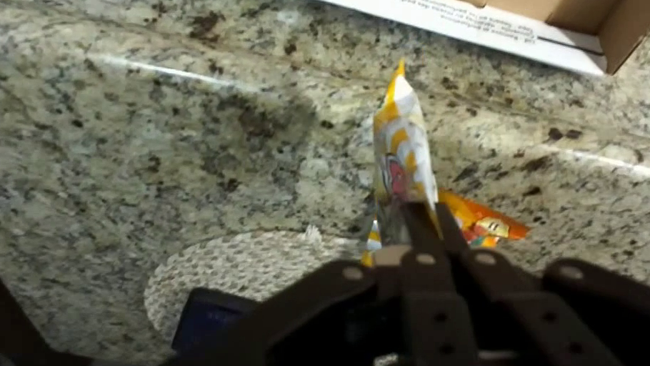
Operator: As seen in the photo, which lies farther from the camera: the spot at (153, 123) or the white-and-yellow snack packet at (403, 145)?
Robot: spot at (153, 123)
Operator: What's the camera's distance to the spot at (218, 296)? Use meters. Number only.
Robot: 0.461
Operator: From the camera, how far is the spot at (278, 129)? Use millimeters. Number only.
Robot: 305
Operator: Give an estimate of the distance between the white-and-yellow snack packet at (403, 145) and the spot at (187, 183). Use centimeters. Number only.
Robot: 21.8
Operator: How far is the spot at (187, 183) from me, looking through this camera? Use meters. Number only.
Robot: 0.355
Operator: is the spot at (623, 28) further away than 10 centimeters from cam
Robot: Yes
